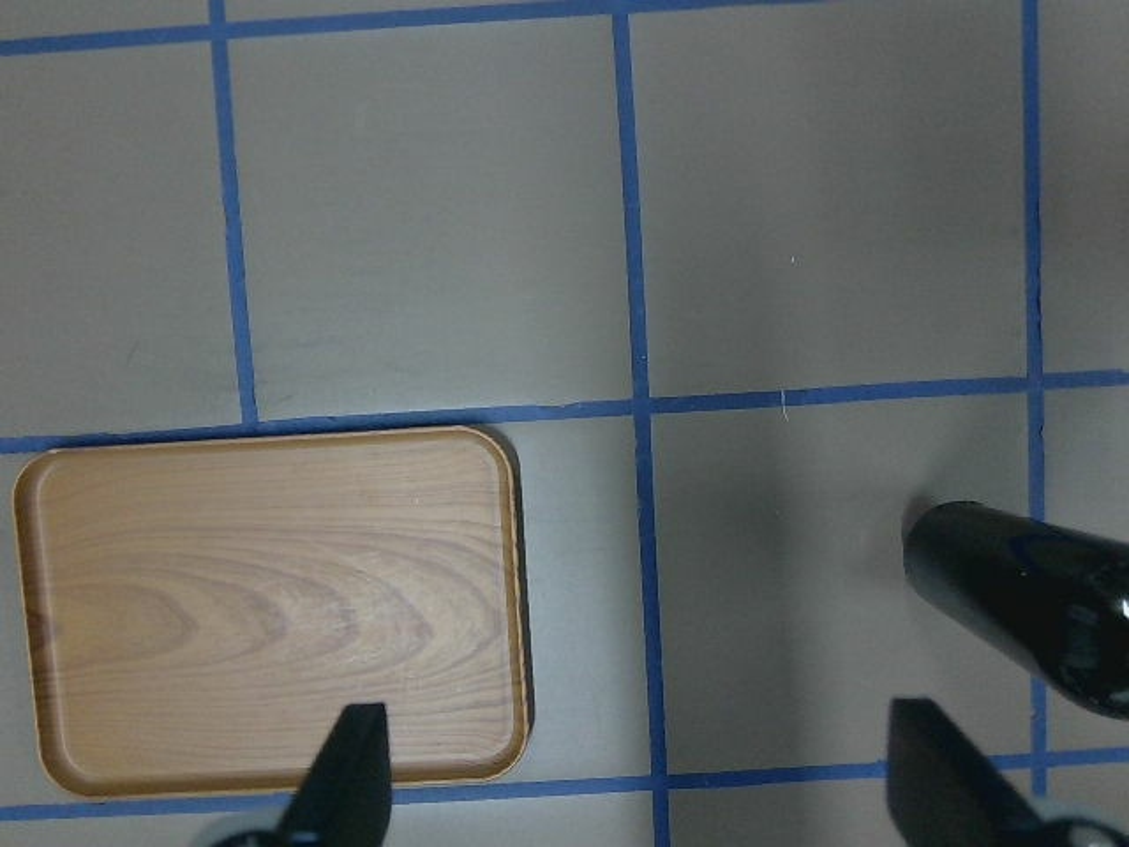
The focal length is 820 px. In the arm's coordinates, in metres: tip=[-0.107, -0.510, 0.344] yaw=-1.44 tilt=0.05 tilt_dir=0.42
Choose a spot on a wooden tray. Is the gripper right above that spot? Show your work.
Wooden tray: at (224, 592)
Going straight down, the gripper lands at: (598, 486)
Error right in the picture ≈ -0.236 m
Error up in the picture ≈ -0.064 m
Picture right, in the arm's axes = (cos(yaw), sin(yaw)) = (cos(-1.44), sin(-1.44)) = (0.130, -0.991)
Picture up, in the arm's axes = (-sin(yaw), cos(yaw)) = (0.991, 0.130)
Move = error right × picture right + error up × picture up = -0.236 × (0.130, -0.991) + (-0.064) × (0.991, 0.130) = (-0.094, 0.226) m
New position = tip + move = (-0.107, -0.510) + (-0.094, 0.226) = (-0.201, -0.284) m
Distance to move = √((-0.094)² + 0.226²) = 0.245 m
Lined up (within 0.02 m)? 0.245 ≥ 0.02, so no
